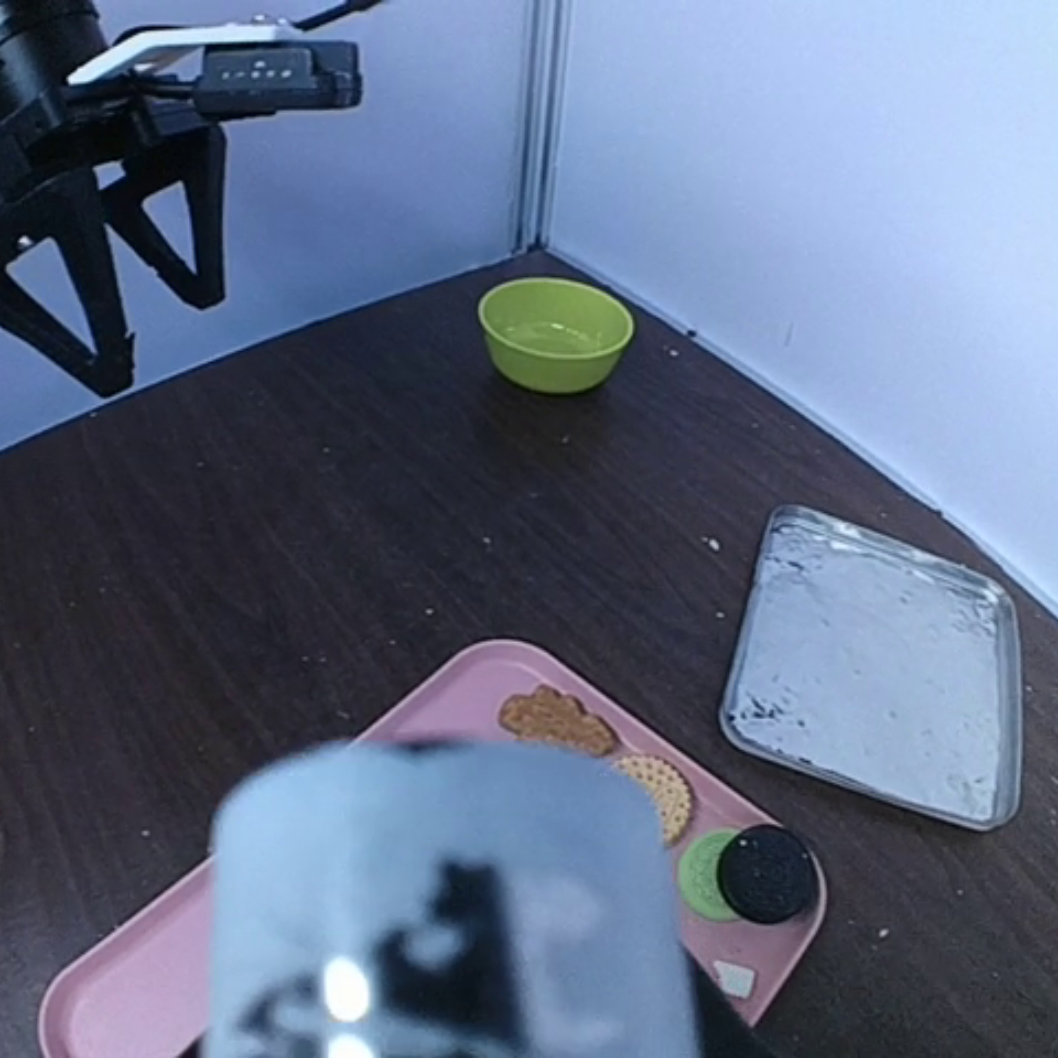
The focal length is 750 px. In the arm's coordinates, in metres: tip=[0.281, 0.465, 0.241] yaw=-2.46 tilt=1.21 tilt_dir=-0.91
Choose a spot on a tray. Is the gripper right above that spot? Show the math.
Tray: pixel (876, 671)
Where the gripper would land: below the picture
Gap right in the picture ≈ 0.244 m
Gap up in the picture ≈ 0.186 m
Picture right, in the arm's axes = (cos(yaw), sin(yaw)) = (cos(-2.46), sin(-2.46)) = (-0.777, -0.630)
Picture up, in the arm's axes = (-sin(yaw), cos(yaw)) = (0.630, -0.777)
Move = gap right × picture right + gap up × picture up = 0.244 × (-0.777, -0.630) + 0.186 × (0.630, -0.777) = (-0.072, -0.298) m
Target = tip + move = (0.281, 0.465) + (-0.072, -0.298) = (0.209, 0.167) m
Distance to move = √((-0.072)² + (-0.298)²) = 0.307 m
Lined up (within 0.02 m)? 0.307 ≥ 0.02, so no
